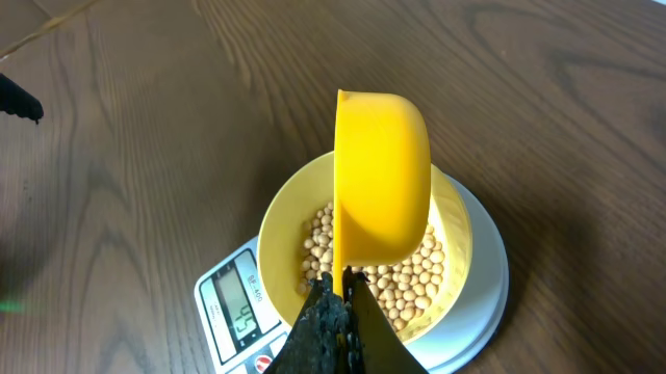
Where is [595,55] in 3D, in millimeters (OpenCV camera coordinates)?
(234, -114, 294)

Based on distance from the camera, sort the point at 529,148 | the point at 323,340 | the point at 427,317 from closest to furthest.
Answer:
1. the point at 323,340
2. the point at 427,317
3. the point at 529,148

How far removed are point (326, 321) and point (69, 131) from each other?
0.559m

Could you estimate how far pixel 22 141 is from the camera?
1.638 feet

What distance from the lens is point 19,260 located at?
0.377m

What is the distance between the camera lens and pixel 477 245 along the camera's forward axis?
0.206 m

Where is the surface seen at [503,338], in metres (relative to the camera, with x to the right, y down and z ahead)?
(0.110, 0.097, 0.213)

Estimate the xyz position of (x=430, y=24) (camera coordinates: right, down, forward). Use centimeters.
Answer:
(11.2, -17.9, 37.3)

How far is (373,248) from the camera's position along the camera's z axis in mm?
96

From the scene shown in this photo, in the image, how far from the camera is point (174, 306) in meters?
0.291

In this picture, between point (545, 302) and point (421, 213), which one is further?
point (545, 302)

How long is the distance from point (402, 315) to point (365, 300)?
134 mm

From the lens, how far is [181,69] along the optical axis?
0.470 m

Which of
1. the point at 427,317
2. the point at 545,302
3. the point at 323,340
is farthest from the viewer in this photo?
the point at 545,302

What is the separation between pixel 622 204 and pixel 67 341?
1.533 feet

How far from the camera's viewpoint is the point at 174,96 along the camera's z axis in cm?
44.4

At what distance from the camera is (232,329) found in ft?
0.815

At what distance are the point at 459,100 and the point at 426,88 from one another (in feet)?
0.116

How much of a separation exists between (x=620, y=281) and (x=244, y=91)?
1.272ft

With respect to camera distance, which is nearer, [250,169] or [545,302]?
[545,302]

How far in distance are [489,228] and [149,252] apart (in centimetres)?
30.3

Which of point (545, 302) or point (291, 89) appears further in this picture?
point (291, 89)

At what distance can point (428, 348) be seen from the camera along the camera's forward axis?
190 millimetres
